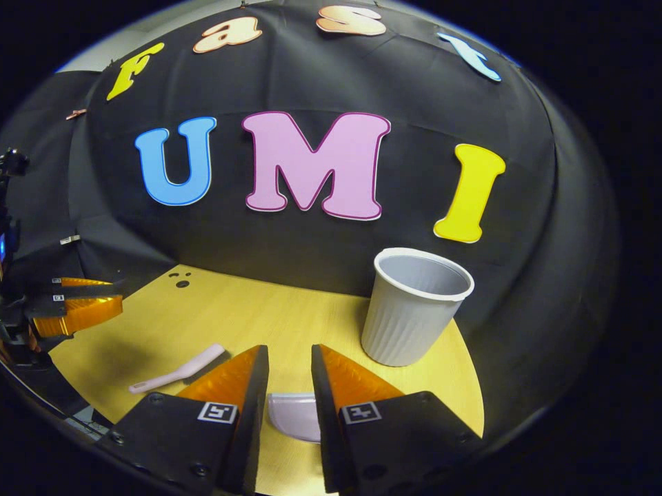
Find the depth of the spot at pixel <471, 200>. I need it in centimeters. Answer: 47.0 cm
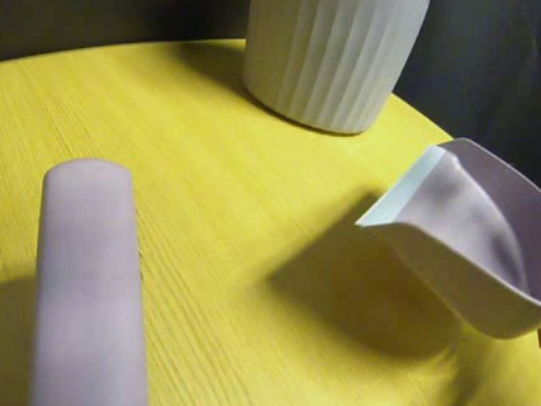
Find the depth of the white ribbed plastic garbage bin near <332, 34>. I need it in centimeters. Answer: 39.3 cm
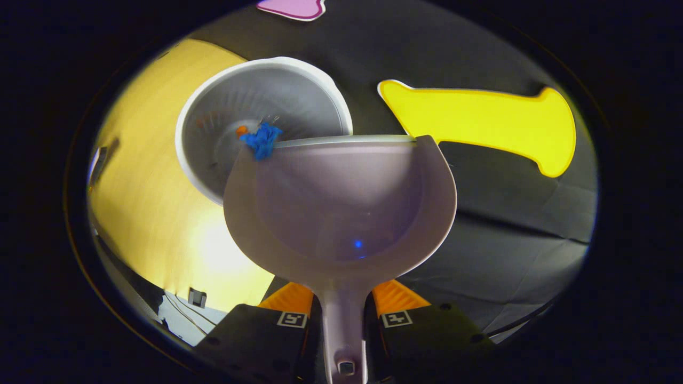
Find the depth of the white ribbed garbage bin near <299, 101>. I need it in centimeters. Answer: 22.1 cm
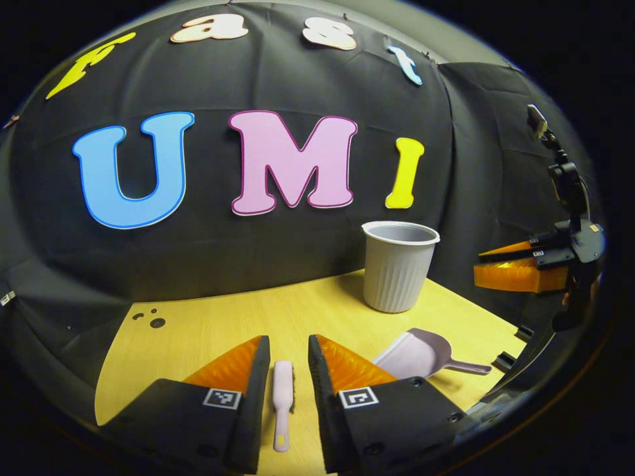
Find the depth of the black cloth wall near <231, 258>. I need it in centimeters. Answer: 57.4 cm
